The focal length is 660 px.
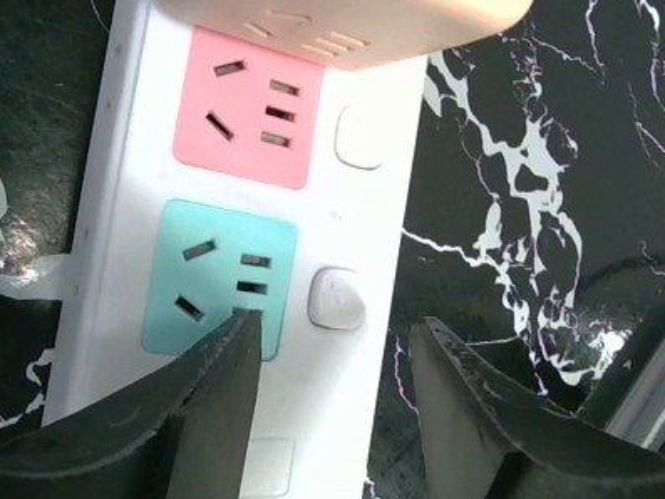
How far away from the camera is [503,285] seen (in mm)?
237

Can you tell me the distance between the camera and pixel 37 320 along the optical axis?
0.158 meters

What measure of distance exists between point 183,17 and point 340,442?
10.8 centimetres

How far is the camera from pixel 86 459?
0.226 ft

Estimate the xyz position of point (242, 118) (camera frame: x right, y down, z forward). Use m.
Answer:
(-0.021, -0.030, 0.150)

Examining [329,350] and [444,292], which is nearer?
[329,350]

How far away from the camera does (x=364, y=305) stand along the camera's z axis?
16.9 centimetres

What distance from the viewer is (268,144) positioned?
15.4cm

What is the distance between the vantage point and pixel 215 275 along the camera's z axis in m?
0.149

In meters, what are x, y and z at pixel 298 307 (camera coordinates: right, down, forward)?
(-0.008, 0.014, 0.160)

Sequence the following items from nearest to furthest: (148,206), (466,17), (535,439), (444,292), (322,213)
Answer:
(535,439)
(466,17)
(148,206)
(322,213)
(444,292)

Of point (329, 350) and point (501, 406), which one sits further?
point (329, 350)

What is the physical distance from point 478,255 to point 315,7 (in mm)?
134

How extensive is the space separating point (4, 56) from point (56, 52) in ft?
0.038

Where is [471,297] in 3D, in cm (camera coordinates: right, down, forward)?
(4.9, 1.7, 22.9)

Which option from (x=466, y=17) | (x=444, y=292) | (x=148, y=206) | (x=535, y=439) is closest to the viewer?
(x=535, y=439)

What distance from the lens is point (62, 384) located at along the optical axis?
140mm

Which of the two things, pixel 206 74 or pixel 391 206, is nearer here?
pixel 206 74

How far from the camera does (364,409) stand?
0.171 meters

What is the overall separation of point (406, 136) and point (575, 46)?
0.388 ft

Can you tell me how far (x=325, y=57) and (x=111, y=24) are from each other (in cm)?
5.1

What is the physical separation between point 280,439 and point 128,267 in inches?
2.20

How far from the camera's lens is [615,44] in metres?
0.264
